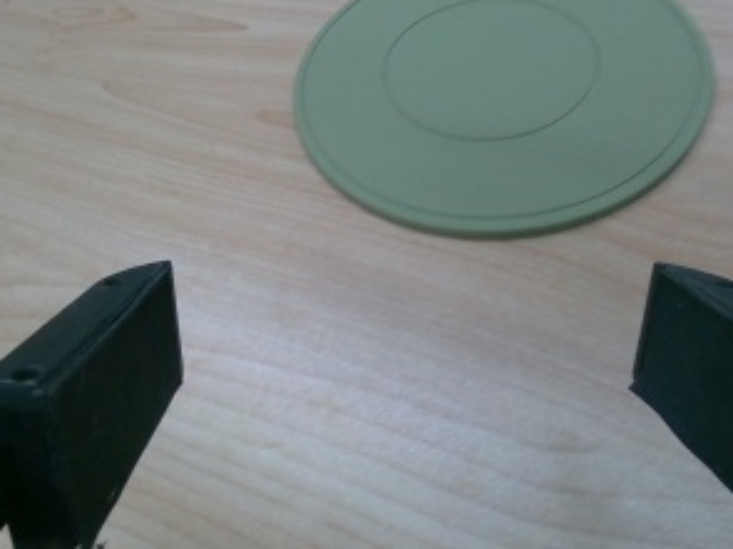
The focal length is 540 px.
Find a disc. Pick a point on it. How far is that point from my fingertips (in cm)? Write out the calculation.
Where the fingertips would meet: at (402, 282), depth ≈ 11.2 cm
Disc: at (505, 85), depth ≈ 20.8 cm
Ahead = object depth - fingertip depth = 20.8 - 11.2 = 9.6 cm
Right of the fingertips ≈ 4.8 cm
Down from the fingertips ≈ -7.0 cm
Distance = sqrt(ahead^2 + right^2 + down^2) = sqrt(9.6^2 + 4.8^2 + (-7.0)^2) = 12.8 cm
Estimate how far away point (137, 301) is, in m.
0.081
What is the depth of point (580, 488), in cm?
13.8
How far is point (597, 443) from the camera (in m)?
0.142
